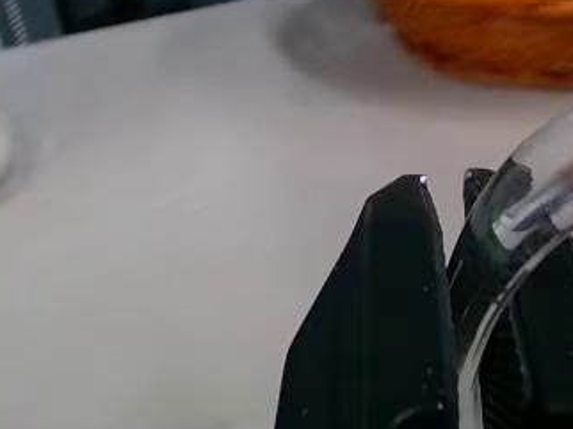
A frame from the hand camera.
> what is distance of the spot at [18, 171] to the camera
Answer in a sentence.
The distance between the lens and the spot at [18, 171] is 34.3 cm.
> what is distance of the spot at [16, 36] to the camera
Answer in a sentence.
The distance between the lens and the spot at [16, 36] is 64.3 cm.
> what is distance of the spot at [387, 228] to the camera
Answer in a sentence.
The distance between the lens and the spot at [387, 228] is 7.4 cm.
